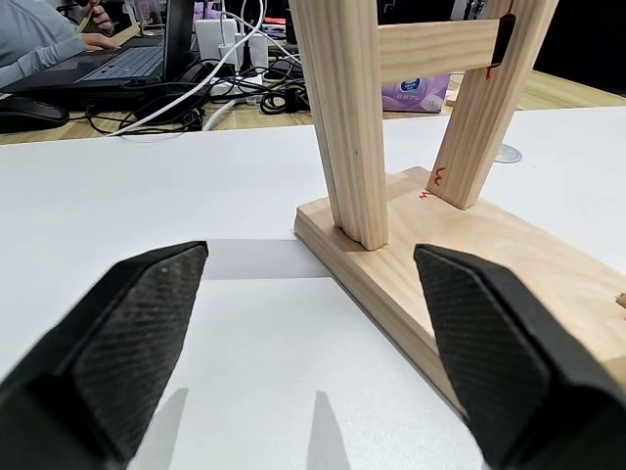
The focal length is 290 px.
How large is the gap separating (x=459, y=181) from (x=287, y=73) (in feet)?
1.536

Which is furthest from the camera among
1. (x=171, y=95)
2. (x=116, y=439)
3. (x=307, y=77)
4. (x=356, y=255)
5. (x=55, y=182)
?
(x=171, y=95)

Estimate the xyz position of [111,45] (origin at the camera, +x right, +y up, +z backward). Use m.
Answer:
(-0.554, 0.548, -0.820)

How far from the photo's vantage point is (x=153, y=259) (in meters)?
0.072

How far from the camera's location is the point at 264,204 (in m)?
0.277

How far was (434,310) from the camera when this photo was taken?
0.086 meters

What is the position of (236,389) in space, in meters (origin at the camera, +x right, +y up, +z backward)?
(-0.038, -0.075, -0.151)

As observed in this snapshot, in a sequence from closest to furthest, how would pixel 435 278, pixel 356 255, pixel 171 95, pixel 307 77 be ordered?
1. pixel 435 278
2. pixel 307 77
3. pixel 356 255
4. pixel 171 95

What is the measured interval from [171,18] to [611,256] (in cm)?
60.2

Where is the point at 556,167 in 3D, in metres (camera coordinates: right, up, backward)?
(0.287, 0.086, -0.345)

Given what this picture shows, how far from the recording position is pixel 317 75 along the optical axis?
127 millimetres

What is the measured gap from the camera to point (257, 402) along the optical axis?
0.481ft

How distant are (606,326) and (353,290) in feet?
0.437

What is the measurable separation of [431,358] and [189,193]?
25.0cm

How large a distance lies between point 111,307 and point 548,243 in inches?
9.09

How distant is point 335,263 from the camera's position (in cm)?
20.3

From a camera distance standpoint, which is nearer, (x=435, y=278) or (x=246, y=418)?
(x=435, y=278)

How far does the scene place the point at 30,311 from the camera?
0.602ft

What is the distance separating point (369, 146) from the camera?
0.447 ft

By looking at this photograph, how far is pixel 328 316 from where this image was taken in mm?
183

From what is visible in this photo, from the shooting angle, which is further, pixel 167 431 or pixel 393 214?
pixel 393 214

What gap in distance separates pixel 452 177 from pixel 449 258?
0.174 meters
